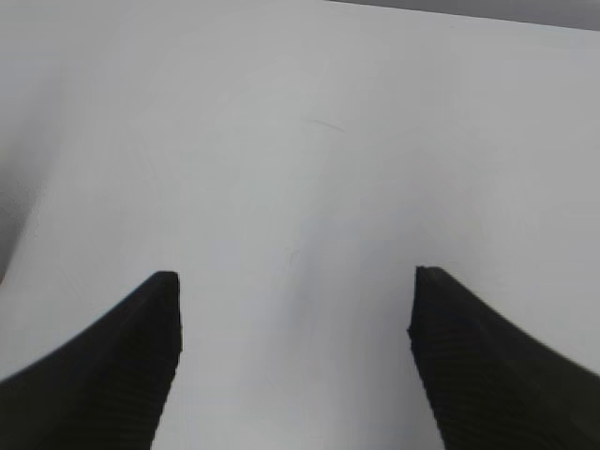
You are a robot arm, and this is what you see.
[INFO] pixel column 378, row 124 depth: 39 centimetres.
[INFO] pixel column 551, row 321 depth: 32 centimetres.
[INFO] lens-to-pixel column 247, row 318 distance: 33 centimetres.
[INFO] pixel column 342, row 31 distance to camera: 43 centimetres.
[INFO] distance camera to pixel column 99, row 96: 41 centimetres.
[INFO] camera-to-pixel column 489, row 267 distance: 34 centimetres.
[INFO] pixel column 519, row 34 depth value: 42 centimetres.
